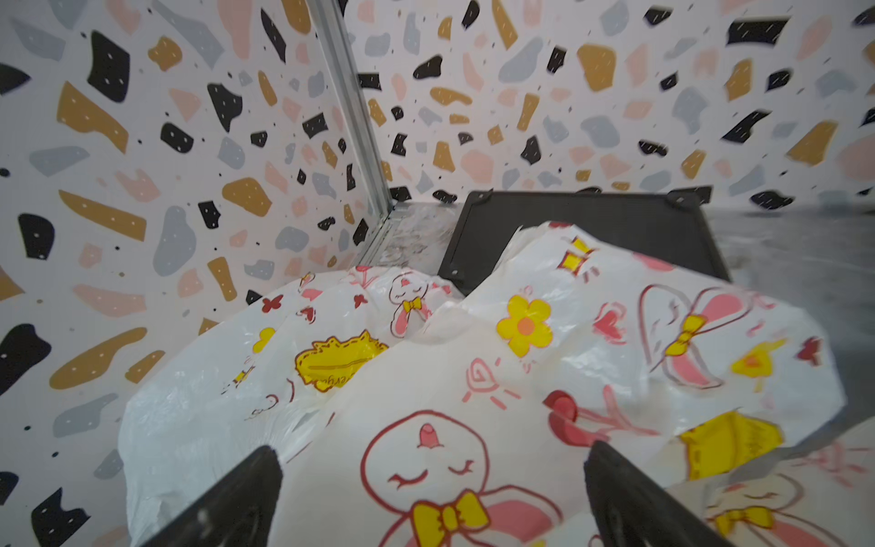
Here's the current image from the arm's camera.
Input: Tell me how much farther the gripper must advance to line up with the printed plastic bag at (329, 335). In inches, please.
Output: 7.1 inches.
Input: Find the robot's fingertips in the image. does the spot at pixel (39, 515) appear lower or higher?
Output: Lower.
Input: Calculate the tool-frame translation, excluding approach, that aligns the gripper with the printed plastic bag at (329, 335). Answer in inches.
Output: Left: 3.9 inches, down: 3.5 inches.
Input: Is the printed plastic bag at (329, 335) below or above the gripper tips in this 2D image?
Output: Above.
